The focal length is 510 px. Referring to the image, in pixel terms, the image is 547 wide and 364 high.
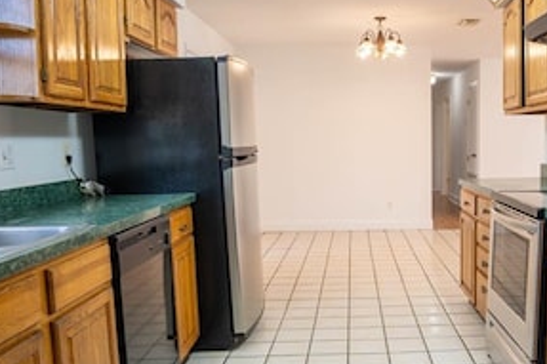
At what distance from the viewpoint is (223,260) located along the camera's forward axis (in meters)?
3.02

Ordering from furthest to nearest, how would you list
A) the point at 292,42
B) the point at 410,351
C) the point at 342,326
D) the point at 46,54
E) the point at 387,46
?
the point at 292,42 > the point at 387,46 > the point at 342,326 > the point at 410,351 > the point at 46,54

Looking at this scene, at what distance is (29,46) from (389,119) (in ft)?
15.9

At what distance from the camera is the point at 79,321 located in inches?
71.6

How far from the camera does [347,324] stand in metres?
3.24

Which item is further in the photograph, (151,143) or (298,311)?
(298,311)

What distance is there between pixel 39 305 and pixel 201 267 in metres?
1.46

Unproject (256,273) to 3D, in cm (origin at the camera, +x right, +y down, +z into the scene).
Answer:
(-7, 57, 330)

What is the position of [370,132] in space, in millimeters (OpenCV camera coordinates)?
(1278, -631, 6472)

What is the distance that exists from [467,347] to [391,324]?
22.5 inches

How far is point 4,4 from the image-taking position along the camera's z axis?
220cm

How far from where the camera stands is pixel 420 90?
6290 millimetres

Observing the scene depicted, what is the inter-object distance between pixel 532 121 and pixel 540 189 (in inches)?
195

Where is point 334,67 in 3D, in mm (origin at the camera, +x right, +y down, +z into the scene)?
(815, -1430, 6480)

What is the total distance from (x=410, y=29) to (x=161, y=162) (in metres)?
3.50

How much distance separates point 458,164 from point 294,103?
3.62 meters

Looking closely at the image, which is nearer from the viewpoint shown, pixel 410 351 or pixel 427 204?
pixel 410 351

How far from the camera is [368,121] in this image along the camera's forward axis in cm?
647

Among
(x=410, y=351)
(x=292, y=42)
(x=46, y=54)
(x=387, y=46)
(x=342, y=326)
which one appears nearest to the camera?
(x=46, y=54)

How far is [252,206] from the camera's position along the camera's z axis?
3281 mm

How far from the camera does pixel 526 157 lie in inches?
272

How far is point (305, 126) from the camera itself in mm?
6598

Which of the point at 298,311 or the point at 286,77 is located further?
the point at 286,77
